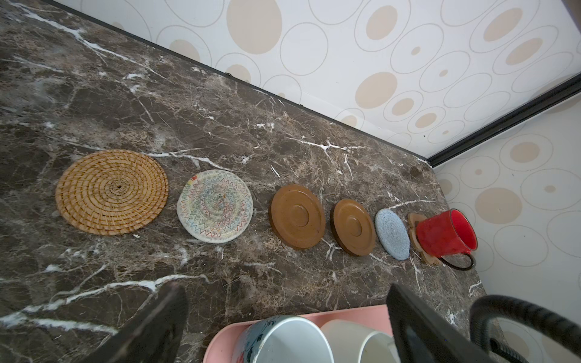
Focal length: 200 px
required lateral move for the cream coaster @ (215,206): left
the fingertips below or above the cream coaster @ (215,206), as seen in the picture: below
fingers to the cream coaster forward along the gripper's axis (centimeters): 19.0
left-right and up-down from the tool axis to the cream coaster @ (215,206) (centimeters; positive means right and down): [-10.2, 7.4]
